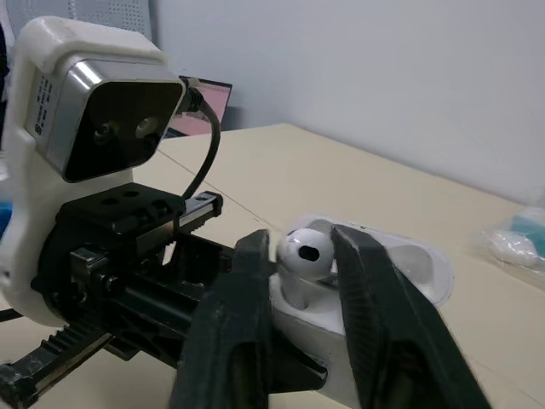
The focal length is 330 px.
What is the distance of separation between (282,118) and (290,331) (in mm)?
843

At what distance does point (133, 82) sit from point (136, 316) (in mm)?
72

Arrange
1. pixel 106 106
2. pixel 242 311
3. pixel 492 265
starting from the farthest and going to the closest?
pixel 492 265, pixel 106 106, pixel 242 311

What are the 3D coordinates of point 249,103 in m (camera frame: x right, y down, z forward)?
(-0.073, -0.296, 0.964)

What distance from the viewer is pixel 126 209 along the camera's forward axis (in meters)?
0.120

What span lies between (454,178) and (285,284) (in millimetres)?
630

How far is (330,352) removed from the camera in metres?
0.088

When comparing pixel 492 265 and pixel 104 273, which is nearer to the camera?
pixel 104 273

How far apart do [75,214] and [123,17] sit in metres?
1.313

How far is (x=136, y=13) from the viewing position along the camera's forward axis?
116.7 cm

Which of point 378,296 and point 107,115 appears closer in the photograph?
point 378,296

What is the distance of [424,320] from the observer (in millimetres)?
63

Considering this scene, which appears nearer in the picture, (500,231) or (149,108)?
(149,108)

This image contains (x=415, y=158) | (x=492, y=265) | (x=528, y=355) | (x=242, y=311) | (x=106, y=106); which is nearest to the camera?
(x=242, y=311)

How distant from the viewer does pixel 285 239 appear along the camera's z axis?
0.093 m

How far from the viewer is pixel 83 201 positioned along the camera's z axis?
12.1 cm

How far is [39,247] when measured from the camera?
11.9cm

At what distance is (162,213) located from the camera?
127 millimetres

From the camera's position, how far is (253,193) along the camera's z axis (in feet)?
1.618

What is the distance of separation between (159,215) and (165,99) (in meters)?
0.042

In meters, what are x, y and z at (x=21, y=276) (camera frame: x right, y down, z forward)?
(-0.091, 0.026, 0.118)

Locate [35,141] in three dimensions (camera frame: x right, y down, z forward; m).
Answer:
(-0.075, -0.020, 0.103)
